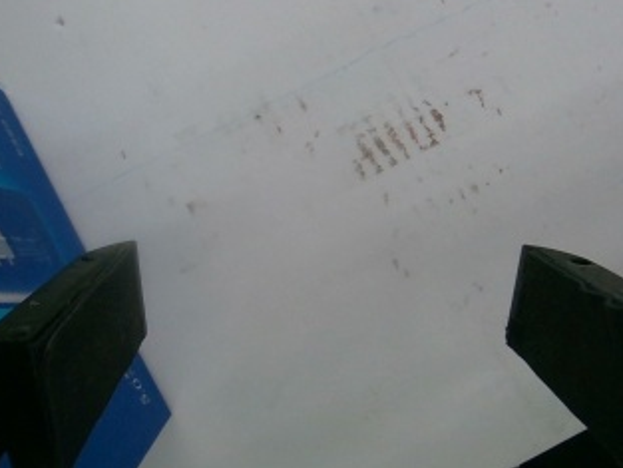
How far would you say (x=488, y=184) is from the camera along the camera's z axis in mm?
308

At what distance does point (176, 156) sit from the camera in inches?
11.30

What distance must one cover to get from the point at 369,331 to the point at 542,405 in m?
0.130

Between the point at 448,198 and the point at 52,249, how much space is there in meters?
0.252

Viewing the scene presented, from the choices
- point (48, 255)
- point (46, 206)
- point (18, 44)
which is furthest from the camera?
point (18, 44)

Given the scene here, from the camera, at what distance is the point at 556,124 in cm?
31.4

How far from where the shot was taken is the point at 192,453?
0.926 feet

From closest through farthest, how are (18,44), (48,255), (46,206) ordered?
(48,255) < (46,206) < (18,44)

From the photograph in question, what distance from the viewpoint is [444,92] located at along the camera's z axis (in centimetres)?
30.7

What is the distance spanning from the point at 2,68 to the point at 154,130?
0.365 feet

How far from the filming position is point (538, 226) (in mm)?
310

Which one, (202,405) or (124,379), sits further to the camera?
(202,405)

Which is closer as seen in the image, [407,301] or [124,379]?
[124,379]

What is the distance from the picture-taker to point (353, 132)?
29.9 centimetres

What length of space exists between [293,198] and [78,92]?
163 millimetres

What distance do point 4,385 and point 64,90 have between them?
28.1cm

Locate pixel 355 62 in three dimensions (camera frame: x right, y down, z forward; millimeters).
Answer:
(30, -118, 301)

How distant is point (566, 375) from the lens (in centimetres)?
8.4

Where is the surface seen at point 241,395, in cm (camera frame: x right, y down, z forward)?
(-4.7, 10.8, 28.7)

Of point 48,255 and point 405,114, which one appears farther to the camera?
point 405,114

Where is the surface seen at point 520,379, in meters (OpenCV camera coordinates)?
(0.143, 0.100, 0.306)

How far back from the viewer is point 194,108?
0.948 ft

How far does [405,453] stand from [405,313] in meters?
0.094
